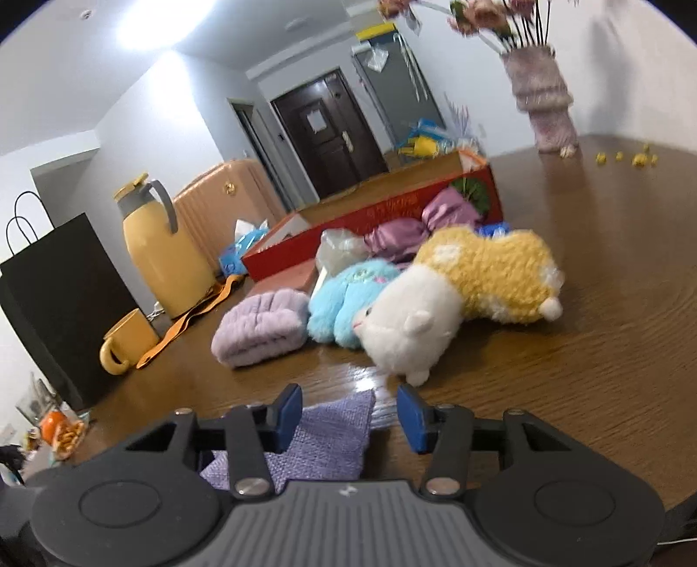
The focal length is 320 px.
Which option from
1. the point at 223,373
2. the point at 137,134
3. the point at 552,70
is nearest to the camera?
the point at 223,373

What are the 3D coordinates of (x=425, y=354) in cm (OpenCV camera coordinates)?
(4.3, 2.2, 18.1)

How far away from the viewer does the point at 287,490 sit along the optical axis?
0.055 meters

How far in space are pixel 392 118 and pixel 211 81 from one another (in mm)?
2051

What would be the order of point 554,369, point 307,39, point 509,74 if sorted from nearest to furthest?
point 554,369
point 509,74
point 307,39

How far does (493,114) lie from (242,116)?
317.6cm

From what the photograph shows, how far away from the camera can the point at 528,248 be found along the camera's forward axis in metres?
0.169

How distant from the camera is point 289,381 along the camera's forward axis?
0.257 metres

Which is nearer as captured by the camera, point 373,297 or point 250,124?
point 373,297

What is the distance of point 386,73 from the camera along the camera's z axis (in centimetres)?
243.3

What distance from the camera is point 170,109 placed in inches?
90.31

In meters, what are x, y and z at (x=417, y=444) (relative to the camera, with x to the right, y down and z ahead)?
(0.021, 0.040, 0.095)

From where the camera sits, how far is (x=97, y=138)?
94.64 inches

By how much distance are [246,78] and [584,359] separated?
5114mm

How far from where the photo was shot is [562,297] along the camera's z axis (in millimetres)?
193

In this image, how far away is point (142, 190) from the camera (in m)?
0.544

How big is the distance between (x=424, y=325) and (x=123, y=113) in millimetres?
3848

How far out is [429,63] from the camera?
1.951m

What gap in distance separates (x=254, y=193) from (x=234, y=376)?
52.2 cm

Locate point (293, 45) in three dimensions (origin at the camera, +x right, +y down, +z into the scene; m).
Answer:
(-0.786, -3.784, 3.330)

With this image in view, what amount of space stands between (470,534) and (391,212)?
336 mm

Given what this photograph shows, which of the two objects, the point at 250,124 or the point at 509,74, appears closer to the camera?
the point at 509,74
